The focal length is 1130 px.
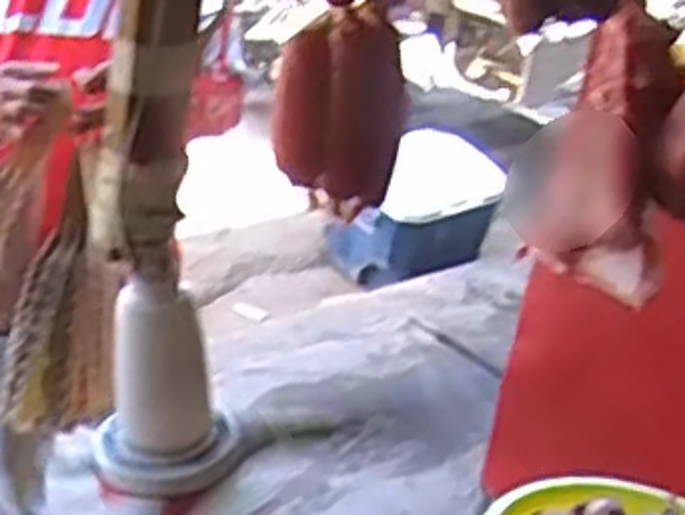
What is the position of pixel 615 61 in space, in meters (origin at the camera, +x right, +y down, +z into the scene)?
(0.195, -0.141, 0.828)

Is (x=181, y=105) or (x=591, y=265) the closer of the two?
(x=181, y=105)

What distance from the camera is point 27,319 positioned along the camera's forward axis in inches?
55.92

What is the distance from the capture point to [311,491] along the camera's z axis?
8.283ft

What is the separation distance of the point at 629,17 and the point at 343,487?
6.251ft

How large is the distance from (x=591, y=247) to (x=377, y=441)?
189.3 cm

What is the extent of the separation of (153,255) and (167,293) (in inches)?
0.89

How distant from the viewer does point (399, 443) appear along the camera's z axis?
277.5 centimetres

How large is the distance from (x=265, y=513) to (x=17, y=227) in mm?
1230

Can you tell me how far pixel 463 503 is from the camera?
2.732 m

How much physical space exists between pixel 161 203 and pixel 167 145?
30 millimetres

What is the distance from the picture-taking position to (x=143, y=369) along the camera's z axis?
0.595m

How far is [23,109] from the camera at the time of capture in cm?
130.1

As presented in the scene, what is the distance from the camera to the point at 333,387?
9.679ft

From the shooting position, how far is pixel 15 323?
4.661 feet

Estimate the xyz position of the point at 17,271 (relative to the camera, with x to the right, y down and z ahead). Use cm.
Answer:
(-41.6, 1.8, 141.3)

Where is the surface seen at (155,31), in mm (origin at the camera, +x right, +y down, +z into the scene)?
(-90, -109, 534)

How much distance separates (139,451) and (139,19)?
0.775 ft

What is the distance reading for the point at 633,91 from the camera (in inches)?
31.93
